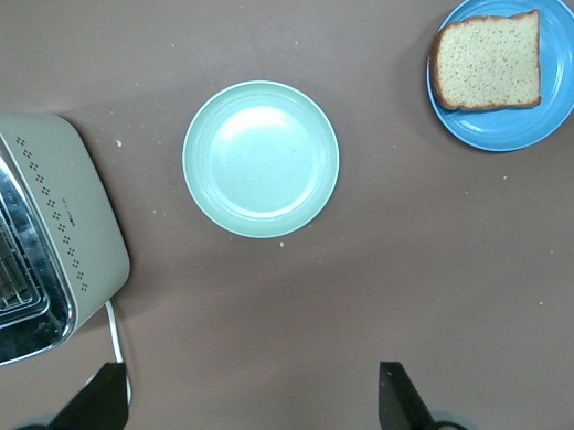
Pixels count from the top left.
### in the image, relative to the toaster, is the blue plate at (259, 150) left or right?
right

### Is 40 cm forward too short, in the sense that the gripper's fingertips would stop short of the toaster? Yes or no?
no

